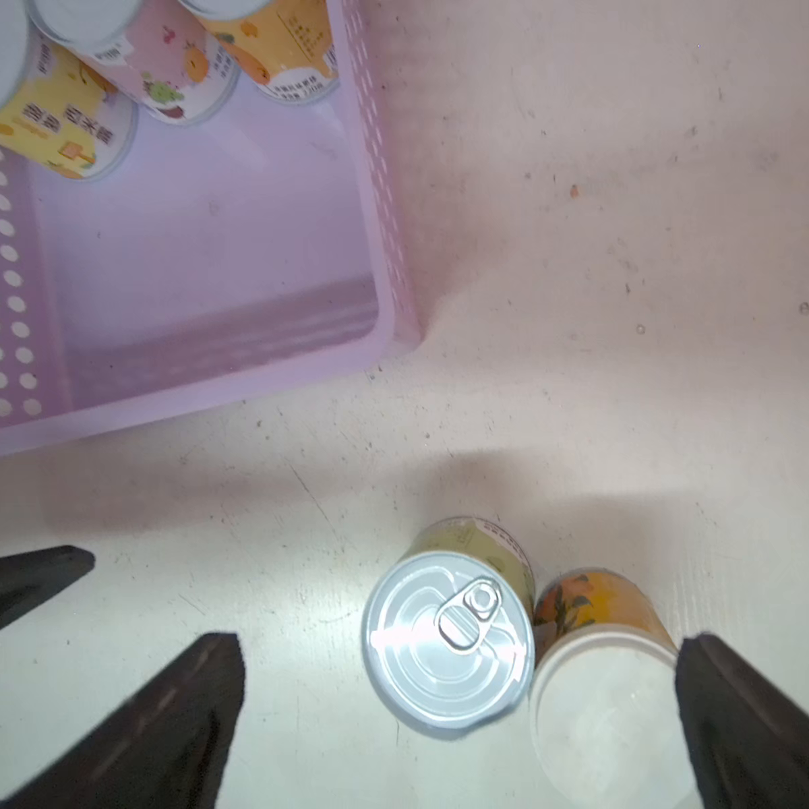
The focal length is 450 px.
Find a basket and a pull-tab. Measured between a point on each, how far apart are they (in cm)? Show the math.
Basket: pixel (73, 310), depth ≈ 29.2 cm
Pull-tab: pixel (464, 619), depth ≈ 19.4 cm
Gap across the image ≈ 29.0 cm
Depth gap = 29.2 - 19.4 = 9.8 cm
Total distance = √(gap across the image² + depth gap²) = √(29.0² + 9.8²) = 30.6 cm
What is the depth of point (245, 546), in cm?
27.4
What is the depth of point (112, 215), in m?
0.29
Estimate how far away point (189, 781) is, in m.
0.08
